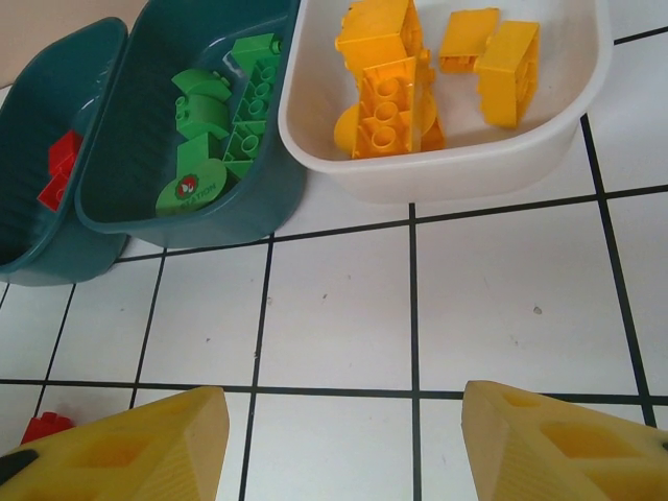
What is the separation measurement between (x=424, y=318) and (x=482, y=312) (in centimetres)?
3.1

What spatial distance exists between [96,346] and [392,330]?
9.39 inches

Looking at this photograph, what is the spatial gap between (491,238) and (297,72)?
150mm

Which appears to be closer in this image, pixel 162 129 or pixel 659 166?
pixel 659 166

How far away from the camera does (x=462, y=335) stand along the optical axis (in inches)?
8.48

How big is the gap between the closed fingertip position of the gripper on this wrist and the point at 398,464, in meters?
0.14

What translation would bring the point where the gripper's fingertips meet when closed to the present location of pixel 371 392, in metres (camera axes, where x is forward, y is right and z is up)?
(0.131, 0.018, -0.041)

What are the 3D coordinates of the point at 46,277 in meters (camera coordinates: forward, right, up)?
(0.315, -0.222, -0.017)

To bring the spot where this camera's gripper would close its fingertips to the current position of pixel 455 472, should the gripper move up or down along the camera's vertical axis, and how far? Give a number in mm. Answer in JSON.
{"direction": "down", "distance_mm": 69}

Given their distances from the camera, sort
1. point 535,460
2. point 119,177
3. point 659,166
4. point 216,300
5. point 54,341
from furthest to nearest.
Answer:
point 54,341 → point 119,177 → point 216,300 → point 659,166 → point 535,460

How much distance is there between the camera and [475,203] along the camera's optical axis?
239 mm

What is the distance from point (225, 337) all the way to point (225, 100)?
209mm

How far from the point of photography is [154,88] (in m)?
0.35

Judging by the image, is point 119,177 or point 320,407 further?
point 119,177

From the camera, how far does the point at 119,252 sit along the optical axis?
13.24 inches

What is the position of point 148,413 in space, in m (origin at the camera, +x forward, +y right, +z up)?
(0.076, -0.034, -0.030)

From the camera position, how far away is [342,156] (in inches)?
10.16

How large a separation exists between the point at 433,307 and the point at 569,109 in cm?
11.5

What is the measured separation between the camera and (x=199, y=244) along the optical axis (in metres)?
0.29

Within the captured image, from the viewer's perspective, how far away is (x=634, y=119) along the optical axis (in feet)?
0.72

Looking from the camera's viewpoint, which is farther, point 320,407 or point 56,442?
point 320,407

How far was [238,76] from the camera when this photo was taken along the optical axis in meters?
0.37

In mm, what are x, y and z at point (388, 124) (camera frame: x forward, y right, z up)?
(216, 29, 68)

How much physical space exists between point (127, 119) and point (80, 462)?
0.33 m

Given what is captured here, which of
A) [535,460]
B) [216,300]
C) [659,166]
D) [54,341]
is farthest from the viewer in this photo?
[54,341]

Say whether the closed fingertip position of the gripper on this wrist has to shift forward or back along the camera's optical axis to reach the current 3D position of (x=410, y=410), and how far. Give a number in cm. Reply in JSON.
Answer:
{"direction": "forward", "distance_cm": 11.9}

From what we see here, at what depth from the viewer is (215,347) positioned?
0.28 metres
